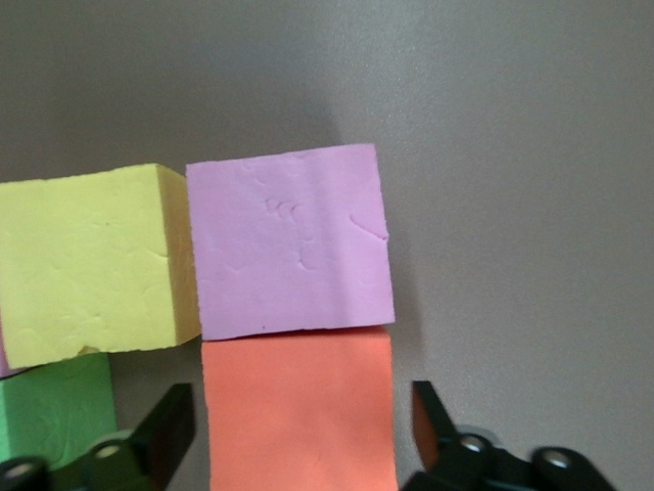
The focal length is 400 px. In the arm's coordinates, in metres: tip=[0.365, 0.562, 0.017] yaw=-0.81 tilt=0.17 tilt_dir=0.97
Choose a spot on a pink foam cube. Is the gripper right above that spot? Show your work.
Pink foam cube: at (289, 232)
Going straight down, the gripper lands at: (303, 391)
Gap right in the picture ≈ 0.000 m
Gap up in the picture ≈ 0.062 m
Picture right, in the arm's axes = (cos(yaw), sin(yaw)) = (cos(-0.81), sin(-0.81)) = (0.689, -0.724)
Picture up, in the arm's axes = (-sin(yaw), cos(yaw)) = (0.724, 0.689)
Move = gap right × picture right + gap up × picture up = 0.000 × (0.689, -0.724) + 0.062 × (0.724, 0.689) = (0.045, 0.043) m
Target = tip + move = (0.365, 0.562) + (0.045, 0.043) = (0.410, 0.605) m
Length of the move = √(0.045² + 0.043²) = 0.062 m
Lined up (within 0.02 m)? 0.062 ≥ 0.02, so no
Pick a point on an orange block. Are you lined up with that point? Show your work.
Orange block: at (300, 401)
Going straight down, the gripper lands at: (303, 391)
Gap right in the picture ≈ 0.003 m
Gap up in the picture ≈ 0.009 m (measured in the arm's xy plane; from this camera angle, the point appears below the landing spot)
Picture right, in the arm's axes = (cos(yaw), sin(yaw)) = (cos(-0.81), sin(-0.81)) = (0.689, -0.724)
Picture up, in the arm's axes = (-sin(yaw), cos(yaw)) = (0.724, 0.689)
Move = gap right × picture right + gap up × picture up = 0.003 × (0.689, -0.724) + 0.009 × (0.724, 0.689) = (0.009, 0.004) m
Target = tip + move = (0.365, 0.562) + (0.009, 0.004) = (0.374, 0.566) m
Length of the move = √(0.009² + 0.004²) = 0.010 m
Lined up (within 0.02 m)? 0.010 < 0.02, so yes
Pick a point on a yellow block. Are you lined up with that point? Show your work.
Yellow block: at (98, 273)
Going straight down, the gripper lands at: (303, 391)
Gap right in the picture ≈ -0.063 m
Gap up in the picture ≈ 0.050 m
Picture right, in the arm's axes = (cos(yaw), sin(yaw)) = (cos(-0.81), sin(-0.81)) = (0.689, -0.724)
Picture up, in the arm's axes = (-sin(yaw), cos(yaw)) = (0.724, 0.689)
Move = gap right × picture right + gap up × picture up = -0.063 × (0.689, -0.724) + 0.050 × (0.724, 0.689) = (-0.007, 0.080) m
Target = tip + move = (0.365, 0.562) + (-0.007, 0.080) = (0.358, 0.642) m
Length of the move = √((-0.007)² + 0.080²) = 0.080 m
Lined up (within 0.02 m)? 0.080 ≥ 0.02, so no
